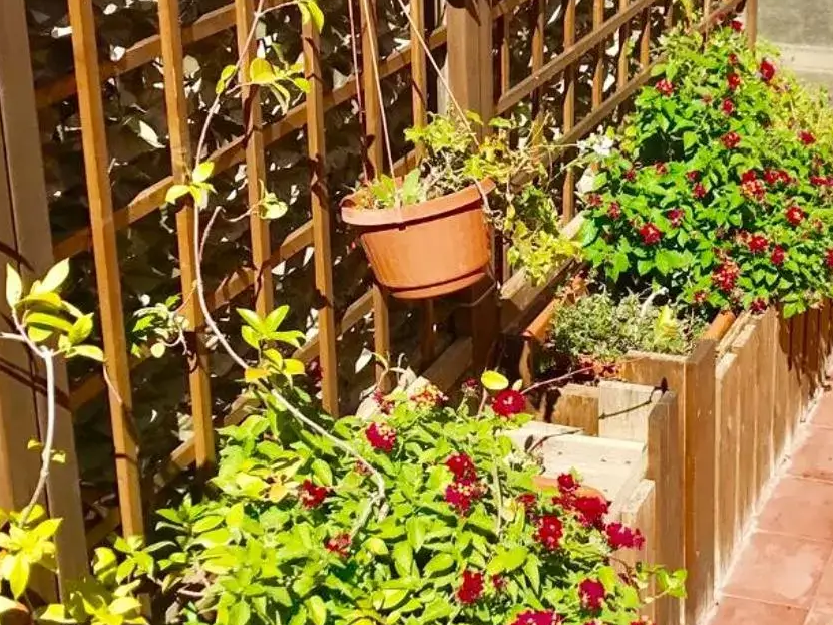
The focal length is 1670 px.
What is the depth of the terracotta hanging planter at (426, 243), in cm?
265.8
